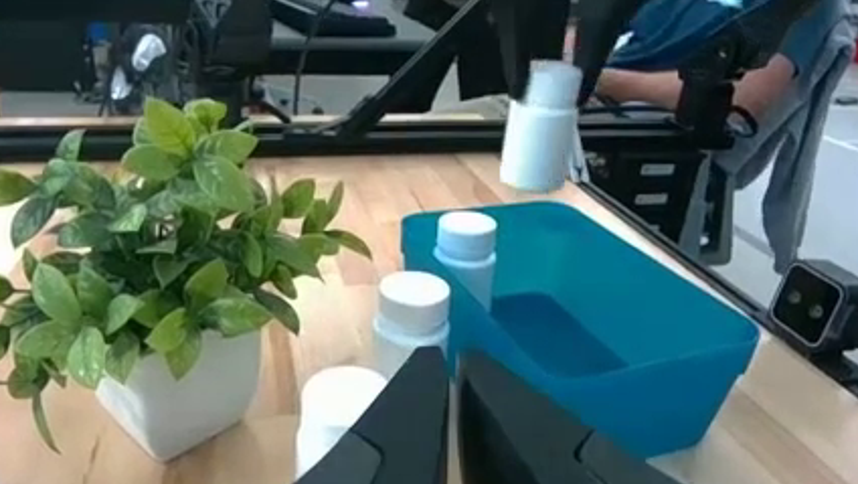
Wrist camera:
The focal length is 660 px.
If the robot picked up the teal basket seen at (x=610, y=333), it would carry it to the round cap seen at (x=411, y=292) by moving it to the left in the frame.
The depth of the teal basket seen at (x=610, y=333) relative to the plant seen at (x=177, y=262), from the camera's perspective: farther.
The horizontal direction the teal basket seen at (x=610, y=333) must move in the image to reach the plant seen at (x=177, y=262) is left.
